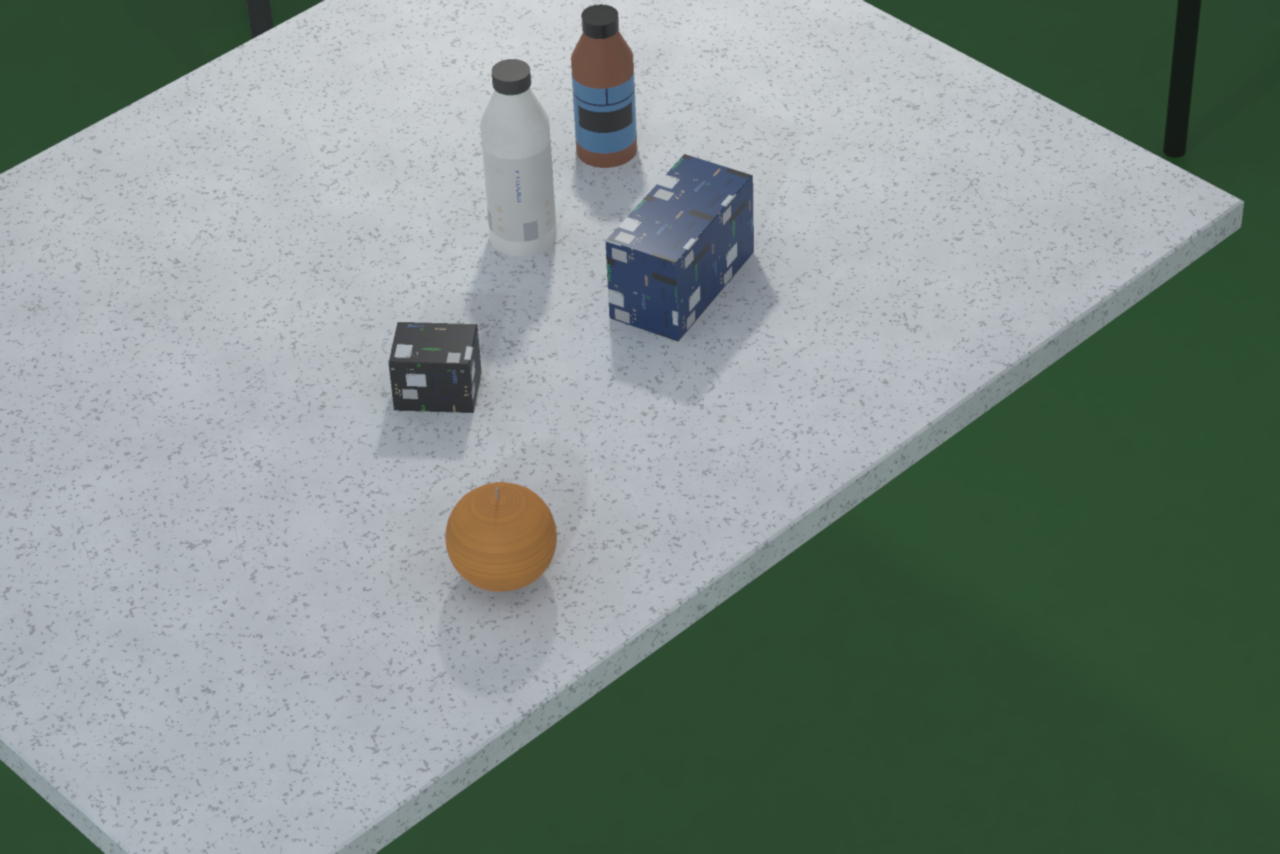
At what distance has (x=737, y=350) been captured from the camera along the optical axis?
7.735 feet

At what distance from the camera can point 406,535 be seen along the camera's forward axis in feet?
7.277

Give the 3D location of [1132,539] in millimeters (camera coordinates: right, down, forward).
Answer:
(532, 122, 3337)

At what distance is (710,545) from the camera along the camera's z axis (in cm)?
220.0

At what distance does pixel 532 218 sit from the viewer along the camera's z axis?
2.429 meters

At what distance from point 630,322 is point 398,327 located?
0.609ft

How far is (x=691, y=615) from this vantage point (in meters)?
2.175

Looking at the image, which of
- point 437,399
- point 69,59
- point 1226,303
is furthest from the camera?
point 69,59

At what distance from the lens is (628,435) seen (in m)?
2.290

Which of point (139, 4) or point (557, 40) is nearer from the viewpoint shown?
point (557, 40)

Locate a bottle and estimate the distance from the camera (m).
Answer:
(603, 91), 2.483 m

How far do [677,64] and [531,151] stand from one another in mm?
295

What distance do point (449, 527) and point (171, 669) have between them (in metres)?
0.214

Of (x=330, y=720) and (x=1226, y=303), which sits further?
(x=1226, y=303)

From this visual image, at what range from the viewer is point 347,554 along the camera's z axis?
220.5cm

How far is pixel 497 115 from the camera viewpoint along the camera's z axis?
237.4cm

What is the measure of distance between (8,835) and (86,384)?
0.872 metres

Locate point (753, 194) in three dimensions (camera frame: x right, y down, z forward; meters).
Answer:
(0.092, -0.188, 2.502)
